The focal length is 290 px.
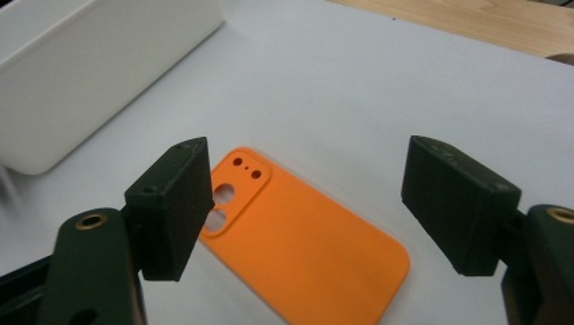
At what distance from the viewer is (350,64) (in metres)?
0.27

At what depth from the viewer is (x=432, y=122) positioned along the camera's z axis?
0.21 metres

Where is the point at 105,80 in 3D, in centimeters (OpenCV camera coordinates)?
(-16.8, -7.7, 27.1)

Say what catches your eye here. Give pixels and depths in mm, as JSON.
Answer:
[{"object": "case", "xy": [298, 237], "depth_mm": 184}]

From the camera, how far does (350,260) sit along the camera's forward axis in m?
0.17

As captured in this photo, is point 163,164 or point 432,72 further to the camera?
point 432,72

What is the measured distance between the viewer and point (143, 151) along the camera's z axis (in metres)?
0.27

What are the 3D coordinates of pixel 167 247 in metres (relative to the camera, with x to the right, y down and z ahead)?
(-0.029, 0.021, 0.073)

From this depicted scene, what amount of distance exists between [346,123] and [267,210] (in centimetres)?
9.4

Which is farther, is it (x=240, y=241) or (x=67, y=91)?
(x=67, y=91)

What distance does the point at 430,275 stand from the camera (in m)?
0.16

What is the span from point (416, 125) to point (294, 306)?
15.2 centimetres

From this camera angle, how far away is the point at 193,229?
0.09 m

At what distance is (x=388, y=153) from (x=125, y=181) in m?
0.22

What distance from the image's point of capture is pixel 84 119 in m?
0.28

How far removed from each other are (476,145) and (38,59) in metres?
0.33

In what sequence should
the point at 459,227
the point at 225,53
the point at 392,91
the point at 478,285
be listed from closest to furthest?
the point at 459,227
the point at 478,285
the point at 392,91
the point at 225,53

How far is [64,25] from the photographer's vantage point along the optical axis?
229 millimetres
